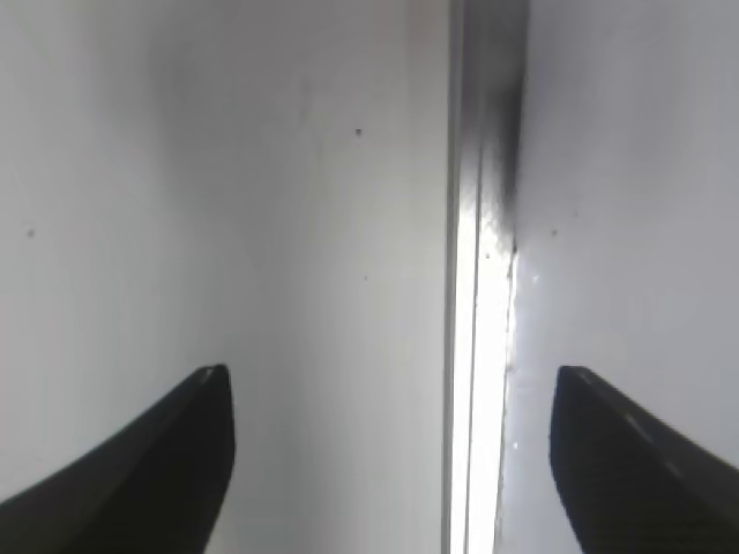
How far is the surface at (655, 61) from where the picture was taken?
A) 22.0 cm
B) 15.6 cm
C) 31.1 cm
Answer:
B) 15.6 cm
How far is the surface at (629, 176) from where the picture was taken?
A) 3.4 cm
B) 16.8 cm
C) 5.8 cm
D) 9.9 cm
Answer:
B) 16.8 cm
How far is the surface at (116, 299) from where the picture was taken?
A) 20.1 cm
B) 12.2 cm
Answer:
A) 20.1 cm
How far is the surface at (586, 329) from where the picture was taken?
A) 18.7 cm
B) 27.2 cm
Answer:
A) 18.7 cm
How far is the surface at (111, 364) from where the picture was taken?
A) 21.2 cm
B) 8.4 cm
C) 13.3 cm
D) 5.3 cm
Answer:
A) 21.2 cm
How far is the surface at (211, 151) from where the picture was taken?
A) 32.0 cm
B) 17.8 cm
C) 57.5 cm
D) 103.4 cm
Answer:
B) 17.8 cm
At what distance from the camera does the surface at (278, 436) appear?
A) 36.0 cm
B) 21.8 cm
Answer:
B) 21.8 cm
